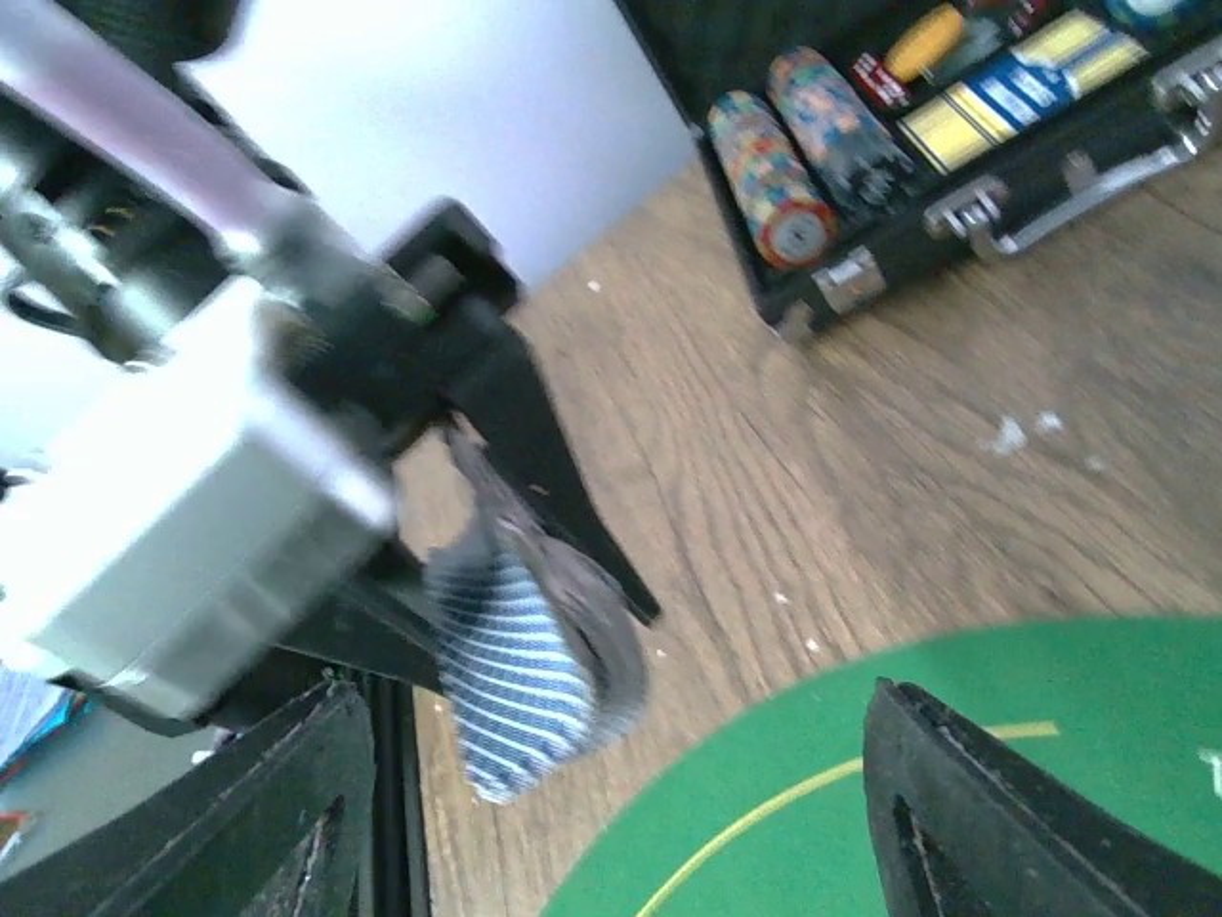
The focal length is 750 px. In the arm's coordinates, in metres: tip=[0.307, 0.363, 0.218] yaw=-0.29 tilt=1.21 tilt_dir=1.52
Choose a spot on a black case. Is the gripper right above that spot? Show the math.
Black case: pixel (1148, 123)
Going straight down, the gripper lands: below the picture
Offset right in the picture ~ 0.158 m
Offset up in the picture ~ 0.272 m
Picture right, in the arm's axes = (cos(yaw), sin(yaw)) = (cos(-0.29), sin(-0.29)) = (0.958, -0.286)
Picture up, in the arm's axes = (-sin(yaw), cos(yaw)) = (0.286, 0.958)
Move = offset right * picture right + offset up * picture up = 0.158 * (0.958, -0.286) + 0.272 * (0.286, 0.958) = (0.229, 0.215) m
New position = tip + move = (0.307, 0.363) + (0.229, 0.215) = (0.536, 0.578) m
Distance to move = sqrt(0.229**2 + 0.215**2) = 0.314 m
Lined up (within 0.02 m)? 0.314 >= 0.02, so no
